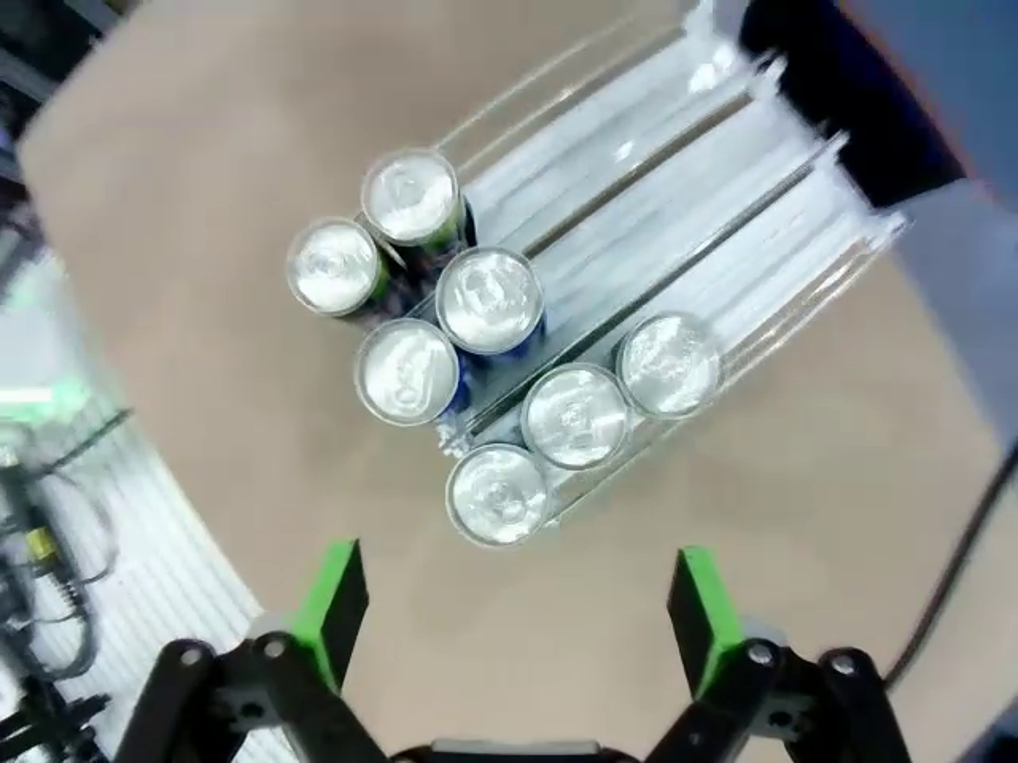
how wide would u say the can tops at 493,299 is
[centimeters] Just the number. 5.2
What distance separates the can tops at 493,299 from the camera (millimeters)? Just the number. 270
